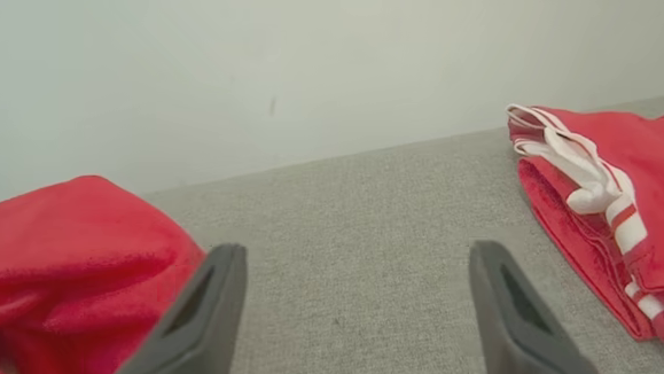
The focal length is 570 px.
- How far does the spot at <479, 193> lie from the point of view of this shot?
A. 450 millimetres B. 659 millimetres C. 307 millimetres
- C.
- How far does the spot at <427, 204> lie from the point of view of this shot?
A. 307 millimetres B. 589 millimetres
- A.
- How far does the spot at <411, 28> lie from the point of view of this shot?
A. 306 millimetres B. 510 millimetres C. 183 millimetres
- B.
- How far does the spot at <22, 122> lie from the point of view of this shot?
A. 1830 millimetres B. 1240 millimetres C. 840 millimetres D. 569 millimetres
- D.
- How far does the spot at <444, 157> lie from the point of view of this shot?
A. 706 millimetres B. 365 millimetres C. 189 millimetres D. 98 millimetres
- B.
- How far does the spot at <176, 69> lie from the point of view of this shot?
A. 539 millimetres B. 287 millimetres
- A.
